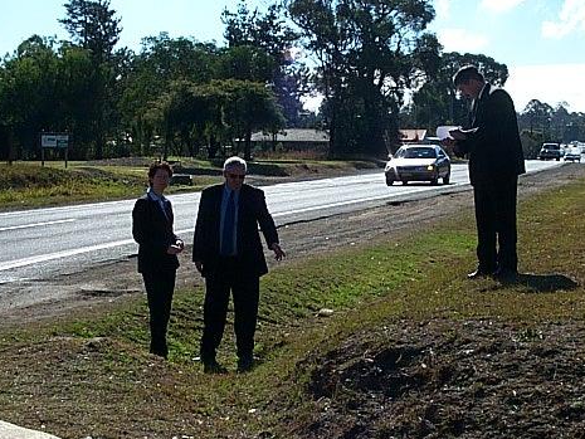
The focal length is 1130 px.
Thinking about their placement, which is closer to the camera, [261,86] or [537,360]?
[537,360]

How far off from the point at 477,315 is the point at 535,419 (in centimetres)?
202

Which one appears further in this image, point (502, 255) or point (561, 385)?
point (502, 255)

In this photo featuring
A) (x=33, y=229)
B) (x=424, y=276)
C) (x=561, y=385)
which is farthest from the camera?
(x=33, y=229)

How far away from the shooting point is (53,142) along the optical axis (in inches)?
1787

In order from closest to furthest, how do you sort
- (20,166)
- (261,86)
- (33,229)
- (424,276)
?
(424,276), (33,229), (20,166), (261,86)

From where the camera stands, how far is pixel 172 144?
79379 mm

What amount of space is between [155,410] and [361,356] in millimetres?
1327

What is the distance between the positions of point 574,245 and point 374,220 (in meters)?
12.7

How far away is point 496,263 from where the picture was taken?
407 inches

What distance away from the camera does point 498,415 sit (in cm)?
563

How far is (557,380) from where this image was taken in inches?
228

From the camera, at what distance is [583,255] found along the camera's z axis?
11468mm

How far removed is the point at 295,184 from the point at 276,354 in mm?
38517

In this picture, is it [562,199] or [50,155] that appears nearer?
[562,199]

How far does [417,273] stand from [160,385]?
796cm

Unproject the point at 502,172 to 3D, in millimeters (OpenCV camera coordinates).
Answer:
(1839, -407, 9992)

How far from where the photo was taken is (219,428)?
684 centimetres

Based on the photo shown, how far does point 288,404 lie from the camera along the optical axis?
711 cm

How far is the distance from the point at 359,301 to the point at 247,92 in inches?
2109

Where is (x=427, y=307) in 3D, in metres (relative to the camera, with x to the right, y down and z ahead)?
(0.99, 0.65, 8.32)

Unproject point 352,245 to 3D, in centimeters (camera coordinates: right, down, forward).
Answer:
(103, 45, 1931)

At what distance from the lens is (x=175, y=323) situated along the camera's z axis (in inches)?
445
